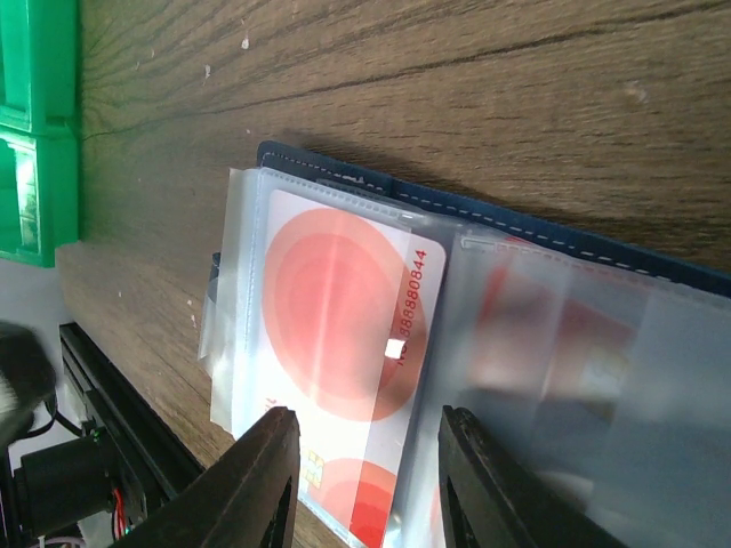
camera to point x=88, y=405 distance pls
(in millimetres) Tell me briefly. Depth: 429 mm.
camera to point x=497, y=420 distance pls
(in millimetres) Tell me briefly. Depth: 86 mm.
camera to point x=191, y=293 distance pls
(in millimetres) Tell me briefly. Depth: 223 mm.
camera to point x=338, y=451 distance pls
(in millimetres) Tell me briefly. Depth: 116 mm.
camera to point x=69, y=378 distance pls
(in millimetres) Tell me briefly. Depth: 568 mm.
